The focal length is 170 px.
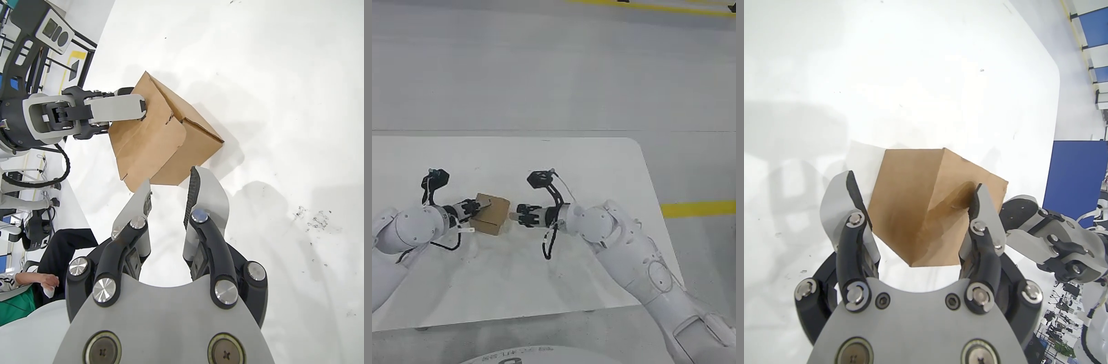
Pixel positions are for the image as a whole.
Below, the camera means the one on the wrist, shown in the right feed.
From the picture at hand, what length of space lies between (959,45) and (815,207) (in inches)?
9.86

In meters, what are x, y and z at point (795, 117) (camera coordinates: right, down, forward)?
(-0.095, -0.048, 0.112)

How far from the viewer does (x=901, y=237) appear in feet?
0.37

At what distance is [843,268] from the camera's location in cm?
6.2

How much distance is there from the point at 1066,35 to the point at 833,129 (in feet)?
13.96

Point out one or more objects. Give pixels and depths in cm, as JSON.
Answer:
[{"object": "carton", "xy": [915, 207], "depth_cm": 11.1}]

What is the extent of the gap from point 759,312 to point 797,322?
0.115ft

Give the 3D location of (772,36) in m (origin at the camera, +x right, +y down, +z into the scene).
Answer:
(-0.102, -0.098, 0.095)

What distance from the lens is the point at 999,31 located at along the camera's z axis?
0.859 ft

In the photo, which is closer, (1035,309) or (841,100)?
(1035,309)

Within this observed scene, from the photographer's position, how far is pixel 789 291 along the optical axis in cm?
12.3

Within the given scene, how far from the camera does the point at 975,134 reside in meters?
0.26

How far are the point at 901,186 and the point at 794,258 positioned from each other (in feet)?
0.35

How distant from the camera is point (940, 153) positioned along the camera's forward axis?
10.8 centimetres

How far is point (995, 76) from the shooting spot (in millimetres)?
270

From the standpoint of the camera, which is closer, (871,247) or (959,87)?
(871,247)

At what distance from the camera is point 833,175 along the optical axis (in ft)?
0.44

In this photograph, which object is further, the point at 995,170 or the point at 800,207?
the point at 995,170
